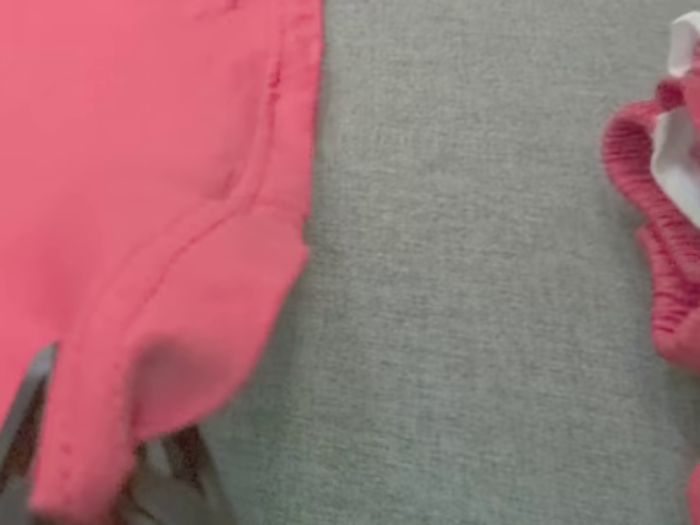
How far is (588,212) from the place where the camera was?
25.7cm

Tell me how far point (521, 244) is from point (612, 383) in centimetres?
4.3

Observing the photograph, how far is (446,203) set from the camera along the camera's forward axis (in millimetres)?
254

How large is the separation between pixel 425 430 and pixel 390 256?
0.165 feet

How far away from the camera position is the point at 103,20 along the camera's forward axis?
0.29m

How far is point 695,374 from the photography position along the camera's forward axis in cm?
22.8

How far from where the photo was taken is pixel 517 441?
21.1 cm

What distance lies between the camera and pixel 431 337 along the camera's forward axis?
0.738 feet

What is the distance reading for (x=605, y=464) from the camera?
21.1 cm

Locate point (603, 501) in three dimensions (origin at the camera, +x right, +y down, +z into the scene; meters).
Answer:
(0.052, 0.051, 0.206)

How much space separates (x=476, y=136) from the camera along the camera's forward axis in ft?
0.89

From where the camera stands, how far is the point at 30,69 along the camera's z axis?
0.26 metres

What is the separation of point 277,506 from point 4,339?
0.07 m

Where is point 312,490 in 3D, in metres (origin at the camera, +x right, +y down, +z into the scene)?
(-0.008, 0.050, 0.196)

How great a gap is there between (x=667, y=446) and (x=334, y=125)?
0.12 m

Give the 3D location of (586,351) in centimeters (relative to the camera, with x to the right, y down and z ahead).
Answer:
(5.3, 2.1, 22.9)
